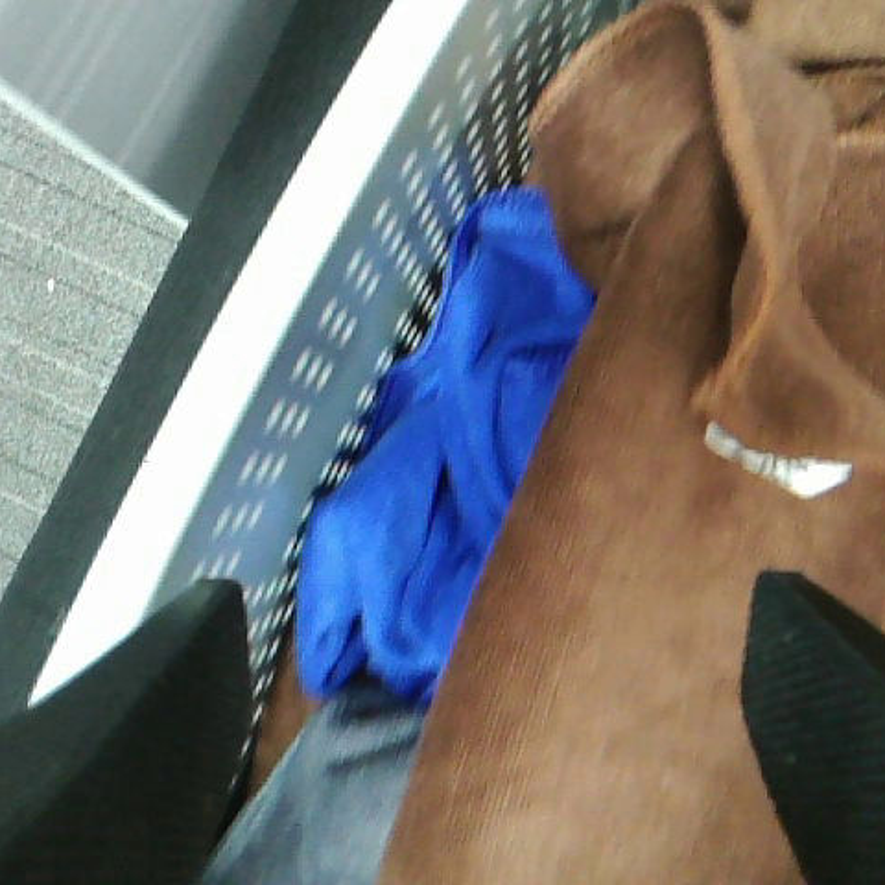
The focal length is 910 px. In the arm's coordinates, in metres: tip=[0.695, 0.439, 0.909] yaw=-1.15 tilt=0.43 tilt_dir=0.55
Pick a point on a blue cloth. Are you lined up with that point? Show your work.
Blue cloth: at (445, 463)
Going straight down, the gripper lands at: (506, 571)
Gap right in the image ≈ -0.016 m
Gap up in the image ≈ 0.023 m
Image right, in the arm's axes = (cos(yaw), sin(yaw)) = (cos(-1.15), sin(-1.15)) = (0.408, -0.913)
Image up, in the arm's axes = (-sin(yaw), cos(yaw)) = (0.913, 0.408)
Move = gap right × image right + gap up × image up = -0.016 × (0.408, -0.913) + 0.023 × (0.913, 0.408) = (0.014, 0.024) m
New position = tip + move = (0.695, 0.439) + (0.014, 0.024) = (0.709, 0.463) m
Length of the move = √(0.014² + 0.024²) = 0.028 m
Lined up (within 0.02 m)? 0.028 ≥ 0.02, so no
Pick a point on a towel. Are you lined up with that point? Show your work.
Towel: at (701, 555)
Going straight down, the gripper lands at: (506, 571)
Gap right in the image ≈ 0.043 m
Gap up in the image ≈ 0.004 m
Image right, in the arm's axes = (cos(yaw), sin(yaw)) = (cos(-1.15), sin(-1.15)) = (0.408, -0.913)
Image up, in the arm's axes = (-sin(yaw), cos(yaw)) = (0.913, 0.408)
Move = gap right × image right + gap up × image up = 0.043 × (0.408, -0.913) + 0.004 × (0.913, 0.408) = (0.021, -0.038) m
New position = tip + move = (0.695, 0.439) + (0.021, -0.038) = (0.716, 0.401) m
Length of the move = √(0.021² + (-0.038)²) = 0.043 m
Lined up (within 0.02 m)? 0.043 ≥ 0.02, so no
